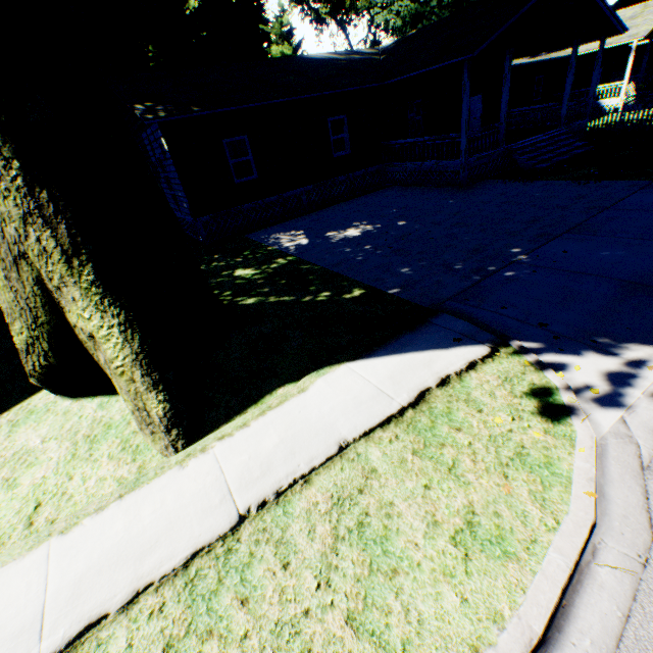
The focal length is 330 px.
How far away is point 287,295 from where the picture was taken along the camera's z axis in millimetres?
7906

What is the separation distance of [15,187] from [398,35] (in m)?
49.6

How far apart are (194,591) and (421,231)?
32.5 ft

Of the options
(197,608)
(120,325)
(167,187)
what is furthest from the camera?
(167,187)

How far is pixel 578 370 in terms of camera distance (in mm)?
4207

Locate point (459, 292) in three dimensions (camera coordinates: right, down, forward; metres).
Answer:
(2.65, -0.68, 6.49)

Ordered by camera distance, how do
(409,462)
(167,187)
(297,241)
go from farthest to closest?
(167,187)
(297,241)
(409,462)

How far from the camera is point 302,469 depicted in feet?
11.9

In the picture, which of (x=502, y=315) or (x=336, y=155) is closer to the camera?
(x=502, y=315)

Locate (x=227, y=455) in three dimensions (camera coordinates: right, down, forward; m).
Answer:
(-1.22, 1.58, 4.00)

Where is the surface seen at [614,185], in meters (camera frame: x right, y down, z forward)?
(9.27, -4.54, 10.50)

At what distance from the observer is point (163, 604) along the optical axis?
9.10 feet

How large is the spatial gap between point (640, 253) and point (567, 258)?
117 cm

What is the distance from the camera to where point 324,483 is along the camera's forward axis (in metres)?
3.45

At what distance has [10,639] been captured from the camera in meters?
2.77

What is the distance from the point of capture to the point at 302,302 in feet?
24.4

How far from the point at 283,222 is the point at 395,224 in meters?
5.56

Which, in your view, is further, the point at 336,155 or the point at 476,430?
the point at 336,155

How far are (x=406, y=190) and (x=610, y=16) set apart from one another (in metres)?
11.3

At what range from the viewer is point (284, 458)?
3.81 m

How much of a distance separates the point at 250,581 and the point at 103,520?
1928 mm

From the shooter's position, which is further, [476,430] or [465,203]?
[465,203]

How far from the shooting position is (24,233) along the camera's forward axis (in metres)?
4.39
